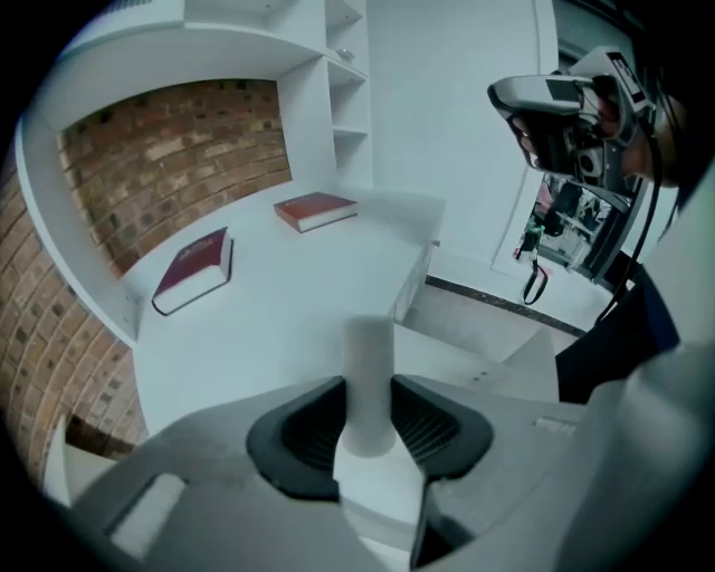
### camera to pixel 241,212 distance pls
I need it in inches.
18.8 inches

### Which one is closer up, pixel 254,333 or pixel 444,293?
pixel 254,333

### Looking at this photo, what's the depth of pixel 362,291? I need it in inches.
8.9 inches

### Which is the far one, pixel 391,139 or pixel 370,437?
pixel 391,139

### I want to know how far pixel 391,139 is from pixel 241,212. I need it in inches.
32.2 inches

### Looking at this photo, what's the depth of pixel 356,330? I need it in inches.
4.0 inches

